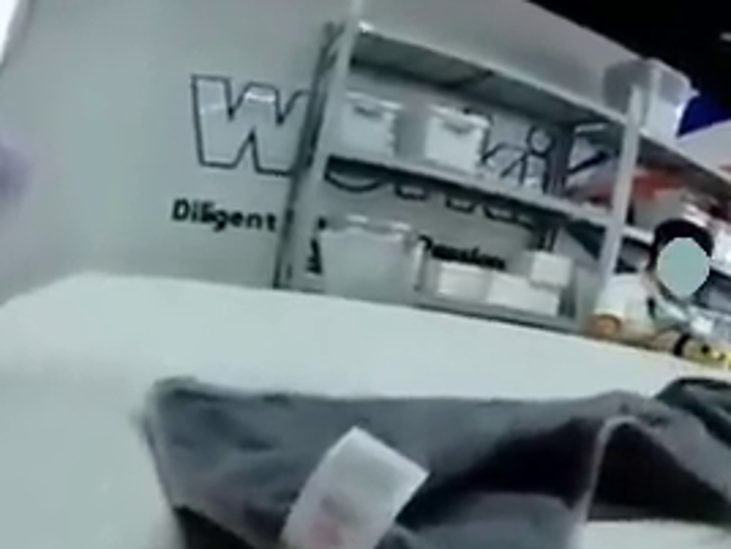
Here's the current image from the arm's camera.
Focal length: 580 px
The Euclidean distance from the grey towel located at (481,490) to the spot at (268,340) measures 0.44 m.
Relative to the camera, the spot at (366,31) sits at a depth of 2.31 m.
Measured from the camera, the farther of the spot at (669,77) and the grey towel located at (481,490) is the spot at (669,77).
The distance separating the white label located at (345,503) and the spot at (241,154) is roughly 2.79 m.
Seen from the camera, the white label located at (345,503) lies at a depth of 0.16 m.
